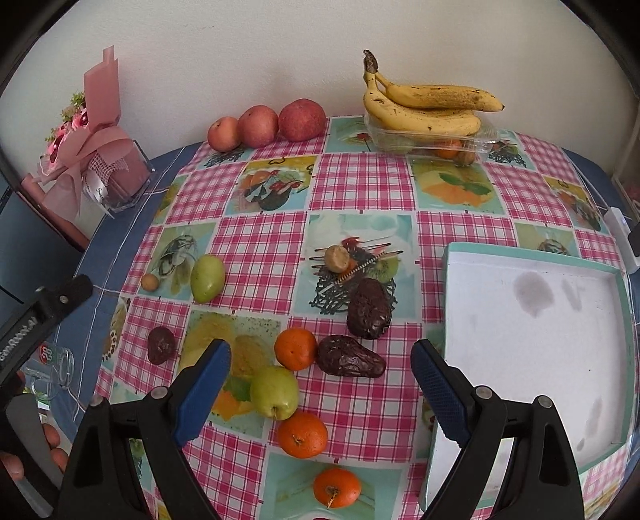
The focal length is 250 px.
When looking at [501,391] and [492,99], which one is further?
[492,99]

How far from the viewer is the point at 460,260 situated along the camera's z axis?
212 mm

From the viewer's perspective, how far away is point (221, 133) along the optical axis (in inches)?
14.41

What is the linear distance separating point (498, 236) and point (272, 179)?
29.7 cm

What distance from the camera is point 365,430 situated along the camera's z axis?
0.169m

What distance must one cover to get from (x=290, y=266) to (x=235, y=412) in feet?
0.515

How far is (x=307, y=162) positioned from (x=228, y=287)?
0.207 metres

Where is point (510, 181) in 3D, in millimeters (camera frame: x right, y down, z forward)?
(268, -130, 247)

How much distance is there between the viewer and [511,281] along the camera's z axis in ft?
0.635

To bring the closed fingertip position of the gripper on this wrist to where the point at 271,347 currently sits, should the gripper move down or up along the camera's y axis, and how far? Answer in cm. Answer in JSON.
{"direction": "down", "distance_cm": 3.1}

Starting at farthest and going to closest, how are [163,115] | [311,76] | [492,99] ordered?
1. [163,115]
2. [311,76]
3. [492,99]

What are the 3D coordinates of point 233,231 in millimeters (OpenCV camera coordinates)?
(-108, -56, 295)

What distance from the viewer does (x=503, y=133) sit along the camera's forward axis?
0.301 metres

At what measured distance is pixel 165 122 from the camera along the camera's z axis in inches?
16.38

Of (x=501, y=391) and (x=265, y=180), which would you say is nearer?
(x=501, y=391)

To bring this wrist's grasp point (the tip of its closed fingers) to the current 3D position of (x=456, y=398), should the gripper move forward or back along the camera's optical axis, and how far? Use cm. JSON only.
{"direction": "back", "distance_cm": 6.4}

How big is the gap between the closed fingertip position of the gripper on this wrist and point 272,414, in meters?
0.077

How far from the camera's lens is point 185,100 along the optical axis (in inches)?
14.62

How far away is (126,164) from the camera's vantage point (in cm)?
32.1

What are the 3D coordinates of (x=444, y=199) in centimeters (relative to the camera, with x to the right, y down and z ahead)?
(14.6, -8.7, 24.9)

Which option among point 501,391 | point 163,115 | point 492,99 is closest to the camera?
point 501,391

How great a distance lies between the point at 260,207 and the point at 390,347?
0.226 metres

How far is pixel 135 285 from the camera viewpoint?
294mm

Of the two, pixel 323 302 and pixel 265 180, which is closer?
pixel 323 302

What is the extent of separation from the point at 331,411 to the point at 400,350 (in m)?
0.078

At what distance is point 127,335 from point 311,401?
10.57 inches

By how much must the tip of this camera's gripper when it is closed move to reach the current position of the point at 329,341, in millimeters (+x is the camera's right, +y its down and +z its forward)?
(7, 14, 54)
